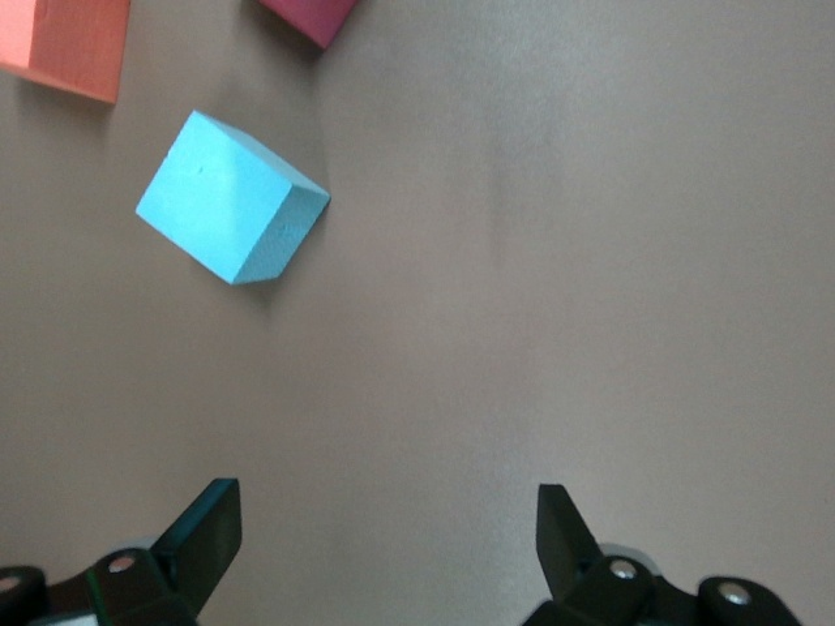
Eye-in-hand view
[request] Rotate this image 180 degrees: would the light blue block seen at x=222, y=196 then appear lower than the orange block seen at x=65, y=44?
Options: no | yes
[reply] no
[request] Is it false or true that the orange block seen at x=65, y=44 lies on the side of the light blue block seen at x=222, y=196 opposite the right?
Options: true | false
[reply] true
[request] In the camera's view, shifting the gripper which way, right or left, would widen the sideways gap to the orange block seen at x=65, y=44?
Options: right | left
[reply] right
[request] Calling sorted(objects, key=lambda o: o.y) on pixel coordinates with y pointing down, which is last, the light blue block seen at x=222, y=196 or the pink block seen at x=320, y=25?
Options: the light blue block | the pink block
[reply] the light blue block
